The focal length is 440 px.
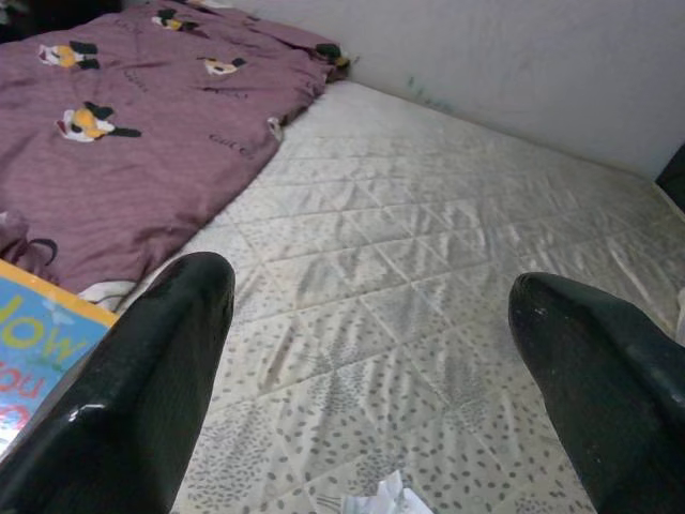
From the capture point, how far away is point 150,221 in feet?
1.951

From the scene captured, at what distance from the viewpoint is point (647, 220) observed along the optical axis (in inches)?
45.76

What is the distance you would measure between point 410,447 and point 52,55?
1.074 meters

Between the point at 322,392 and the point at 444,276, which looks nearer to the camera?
the point at 322,392

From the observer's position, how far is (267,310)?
1.843 ft

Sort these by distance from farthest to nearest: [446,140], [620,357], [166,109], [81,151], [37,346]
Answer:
1. [446,140]
2. [166,109]
3. [81,151]
4. [37,346]
5. [620,357]

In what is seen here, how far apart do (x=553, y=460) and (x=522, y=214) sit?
0.615 metres

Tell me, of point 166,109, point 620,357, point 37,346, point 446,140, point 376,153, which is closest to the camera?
point 620,357

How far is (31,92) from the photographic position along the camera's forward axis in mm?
801

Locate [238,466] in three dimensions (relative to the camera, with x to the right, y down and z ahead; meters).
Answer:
(-0.101, 0.194, 0.403)

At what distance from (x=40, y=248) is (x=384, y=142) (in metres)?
0.793

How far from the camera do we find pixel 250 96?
103.0 cm

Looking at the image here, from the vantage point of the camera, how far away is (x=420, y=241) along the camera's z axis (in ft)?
2.567

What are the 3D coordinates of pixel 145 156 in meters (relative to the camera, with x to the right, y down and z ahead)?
(-0.341, -0.170, 0.732)

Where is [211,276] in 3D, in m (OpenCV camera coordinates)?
(-0.027, 0.004, 0.088)

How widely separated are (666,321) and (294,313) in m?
0.701

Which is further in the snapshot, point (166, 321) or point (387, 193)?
point (387, 193)

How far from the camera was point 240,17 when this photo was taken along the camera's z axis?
1355 mm

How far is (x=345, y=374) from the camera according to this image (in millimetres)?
513

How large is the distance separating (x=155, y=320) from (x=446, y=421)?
1.598ft

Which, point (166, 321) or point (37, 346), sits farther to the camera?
point (37, 346)

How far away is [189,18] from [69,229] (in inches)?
39.92

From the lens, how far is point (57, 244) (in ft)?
1.735
